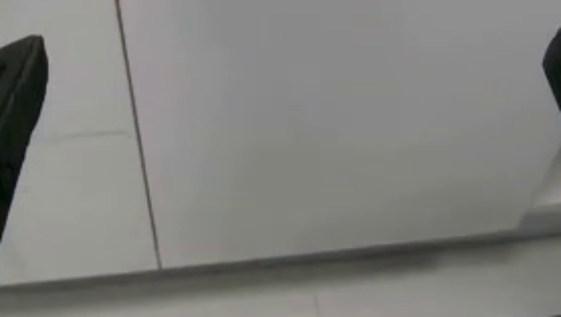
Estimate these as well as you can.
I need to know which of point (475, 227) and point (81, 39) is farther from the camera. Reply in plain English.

Of point (475, 227) and point (81, 39), the one sitting further away is point (475, 227).

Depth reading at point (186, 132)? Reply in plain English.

Looking through the camera, point (186, 132) is about 20.3 in away.

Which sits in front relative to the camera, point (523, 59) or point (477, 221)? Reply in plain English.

Of the two, point (523, 59) and point (477, 221), the one nearest the camera is point (523, 59).

